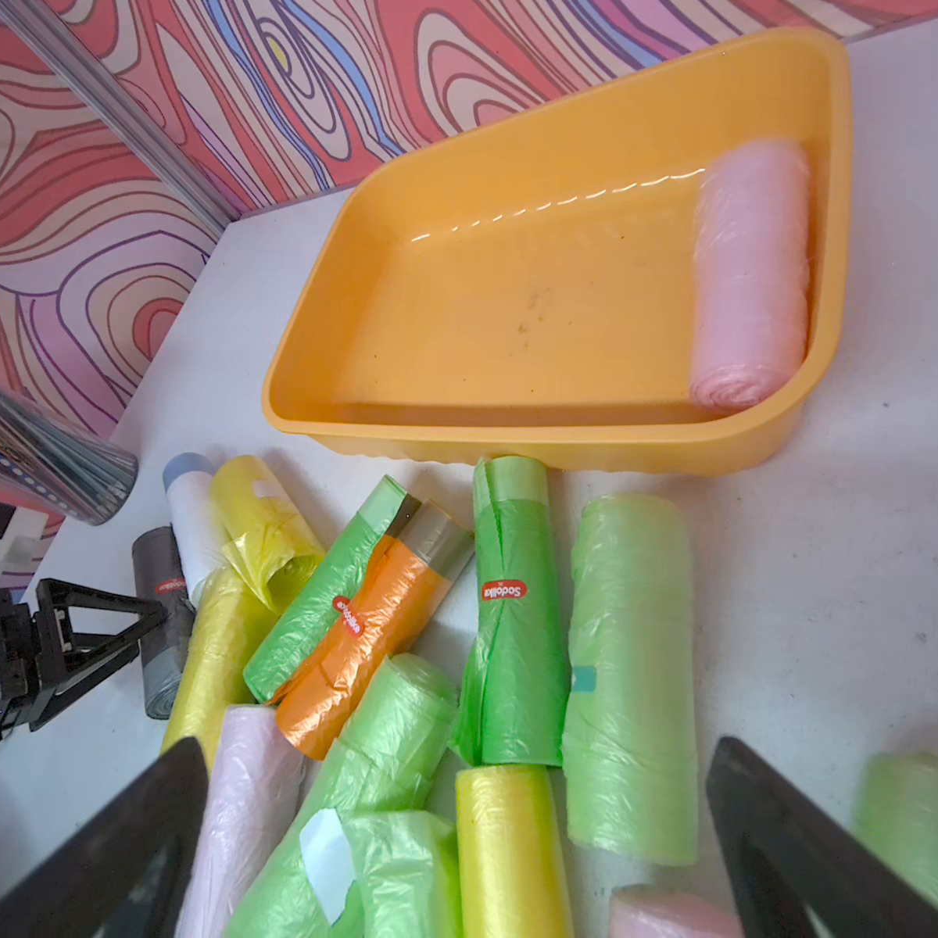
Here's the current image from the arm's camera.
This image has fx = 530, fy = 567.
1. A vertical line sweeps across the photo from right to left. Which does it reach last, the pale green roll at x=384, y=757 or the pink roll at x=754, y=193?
the pale green roll
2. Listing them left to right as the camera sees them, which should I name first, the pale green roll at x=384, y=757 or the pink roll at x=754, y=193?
the pale green roll
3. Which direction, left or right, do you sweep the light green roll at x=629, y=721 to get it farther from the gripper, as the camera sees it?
right
